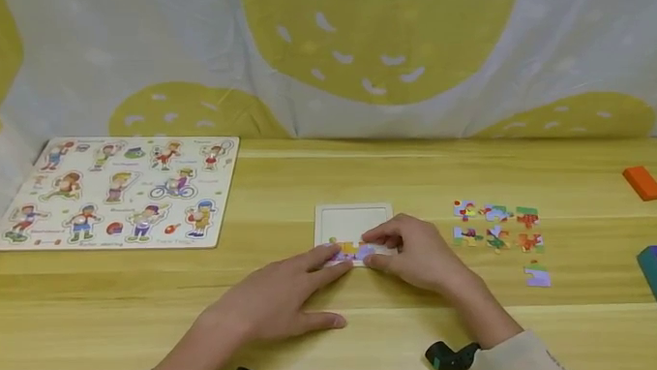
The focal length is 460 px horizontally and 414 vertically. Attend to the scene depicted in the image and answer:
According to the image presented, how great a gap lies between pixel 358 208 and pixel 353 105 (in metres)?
0.17

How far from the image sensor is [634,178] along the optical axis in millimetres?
652

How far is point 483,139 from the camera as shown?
2.392ft

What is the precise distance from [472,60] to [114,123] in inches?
21.54

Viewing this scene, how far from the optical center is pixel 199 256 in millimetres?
621

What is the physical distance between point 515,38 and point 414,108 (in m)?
0.18

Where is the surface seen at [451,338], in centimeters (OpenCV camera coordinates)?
(14.2, 19.7, 52.1)

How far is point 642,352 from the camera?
0.51m

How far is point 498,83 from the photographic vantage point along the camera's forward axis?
60.8 cm

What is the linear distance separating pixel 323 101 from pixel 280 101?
2.63 inches

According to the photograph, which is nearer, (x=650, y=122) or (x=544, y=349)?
(x=544, y=349)

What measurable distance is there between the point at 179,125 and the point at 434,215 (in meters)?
0.43

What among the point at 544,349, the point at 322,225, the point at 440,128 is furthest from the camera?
the point at 440,128

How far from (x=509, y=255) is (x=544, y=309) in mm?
85

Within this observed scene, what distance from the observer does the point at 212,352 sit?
1.439ft

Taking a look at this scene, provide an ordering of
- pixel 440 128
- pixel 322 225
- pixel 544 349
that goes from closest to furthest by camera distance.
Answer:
pixel 544 349 < pixel 322 225 < pixel 440 128

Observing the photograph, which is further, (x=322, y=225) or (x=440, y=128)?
(x=440, y=128)

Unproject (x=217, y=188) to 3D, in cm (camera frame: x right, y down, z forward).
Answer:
(-16.1, 0.5, 68.7)

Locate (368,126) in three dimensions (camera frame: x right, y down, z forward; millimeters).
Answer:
(63, -102, 714)

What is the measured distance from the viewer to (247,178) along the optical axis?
2.285ft

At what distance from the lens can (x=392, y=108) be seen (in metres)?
0.67

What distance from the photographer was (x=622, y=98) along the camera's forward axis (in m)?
0.63

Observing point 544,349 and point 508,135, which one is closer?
point 544,349
